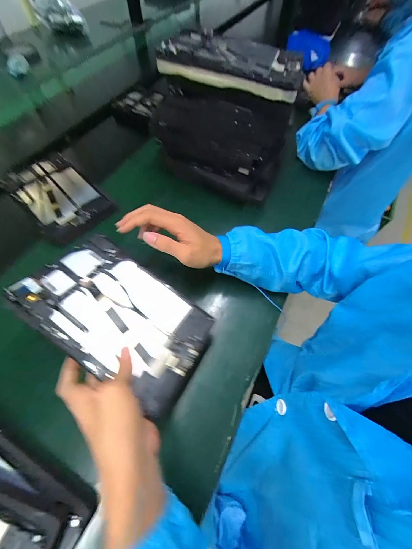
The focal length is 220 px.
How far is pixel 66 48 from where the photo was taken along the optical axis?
0.907 metres

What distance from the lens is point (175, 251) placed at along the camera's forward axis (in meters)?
0.332

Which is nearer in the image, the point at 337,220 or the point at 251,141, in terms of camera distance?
the point at 251,141

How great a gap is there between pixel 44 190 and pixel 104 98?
84.5cm

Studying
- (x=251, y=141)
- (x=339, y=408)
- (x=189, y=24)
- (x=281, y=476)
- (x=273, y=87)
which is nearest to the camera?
(x=339, y=408)

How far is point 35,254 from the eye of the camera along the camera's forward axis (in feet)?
1.476

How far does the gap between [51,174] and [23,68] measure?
55.1cm

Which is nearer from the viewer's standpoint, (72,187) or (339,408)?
(339,408)

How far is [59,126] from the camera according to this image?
109.4cm

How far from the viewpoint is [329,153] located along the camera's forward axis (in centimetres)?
53.8

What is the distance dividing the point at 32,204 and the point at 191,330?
1.512ft

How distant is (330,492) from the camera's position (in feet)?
0.638

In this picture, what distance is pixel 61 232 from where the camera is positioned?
1.512 feet

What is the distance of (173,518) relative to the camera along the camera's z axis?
206mm

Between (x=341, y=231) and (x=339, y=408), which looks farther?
(x=341, y=231)

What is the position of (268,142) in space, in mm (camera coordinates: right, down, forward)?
(131, -274, 461)

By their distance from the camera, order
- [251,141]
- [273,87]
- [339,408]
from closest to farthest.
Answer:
[339,408], [273,87], [251,141]

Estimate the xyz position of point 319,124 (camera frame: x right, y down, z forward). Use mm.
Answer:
(281, -374, 549)

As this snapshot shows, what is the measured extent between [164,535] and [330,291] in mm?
391

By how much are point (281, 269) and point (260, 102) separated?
295mm

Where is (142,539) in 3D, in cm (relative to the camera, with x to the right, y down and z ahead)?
(-5.2, 21.8, 18.2)

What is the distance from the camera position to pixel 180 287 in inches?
16.97

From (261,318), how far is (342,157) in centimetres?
45.7
